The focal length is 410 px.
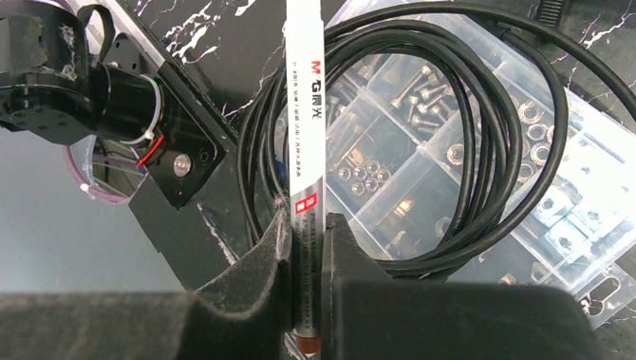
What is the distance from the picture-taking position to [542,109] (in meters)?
0.188

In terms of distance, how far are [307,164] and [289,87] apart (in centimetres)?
2.1

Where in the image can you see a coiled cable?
[260, 170]

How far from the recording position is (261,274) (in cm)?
8.9

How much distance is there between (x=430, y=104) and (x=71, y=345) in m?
0.213

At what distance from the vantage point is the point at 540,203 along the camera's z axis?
218mm

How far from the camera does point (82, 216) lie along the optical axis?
1.425 ft

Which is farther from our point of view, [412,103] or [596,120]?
[412,103]

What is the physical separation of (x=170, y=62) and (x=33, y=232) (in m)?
0.263

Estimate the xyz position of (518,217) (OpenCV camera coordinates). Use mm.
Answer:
(85, 16, 171)

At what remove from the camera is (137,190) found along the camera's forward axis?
39.5 cm

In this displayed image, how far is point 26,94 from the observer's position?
263mm

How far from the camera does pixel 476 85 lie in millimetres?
188

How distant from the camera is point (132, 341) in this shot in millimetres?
32

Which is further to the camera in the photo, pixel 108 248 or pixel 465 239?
pixel 108 248

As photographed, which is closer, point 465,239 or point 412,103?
point 465,239

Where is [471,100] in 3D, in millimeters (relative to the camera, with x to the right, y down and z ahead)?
(79, -41, 207)

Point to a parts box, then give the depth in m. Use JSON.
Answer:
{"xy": [595, 170], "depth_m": 0.198}

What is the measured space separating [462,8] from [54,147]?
1.508ft
